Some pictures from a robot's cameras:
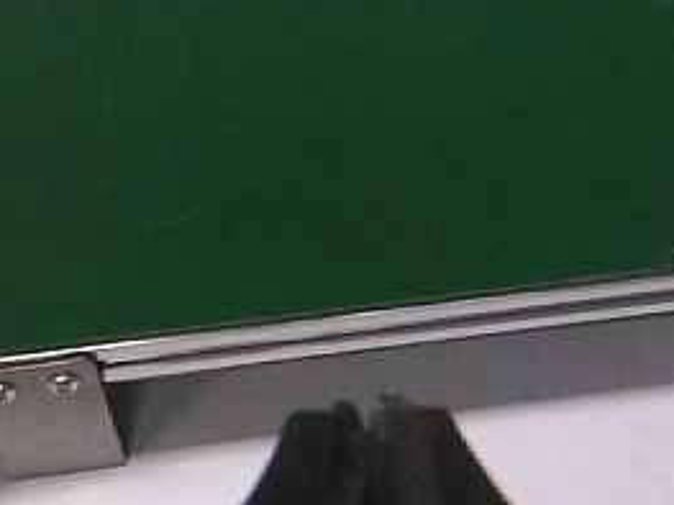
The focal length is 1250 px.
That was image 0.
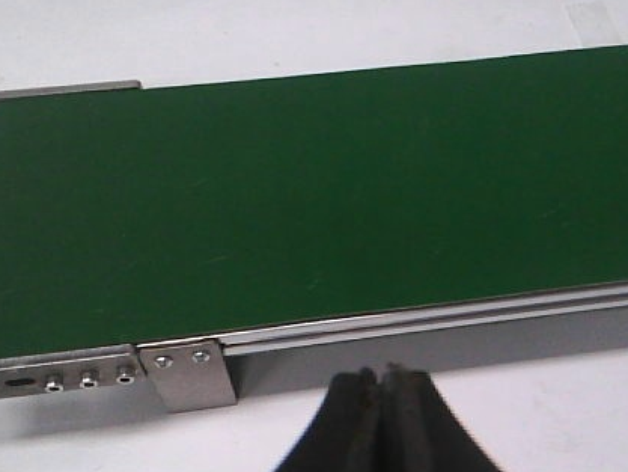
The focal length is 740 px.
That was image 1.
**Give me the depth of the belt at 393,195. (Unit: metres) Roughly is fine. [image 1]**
0.36 m.

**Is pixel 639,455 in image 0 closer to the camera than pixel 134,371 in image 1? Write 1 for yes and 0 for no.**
0

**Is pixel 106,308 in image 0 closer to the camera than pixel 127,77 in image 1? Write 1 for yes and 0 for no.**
1

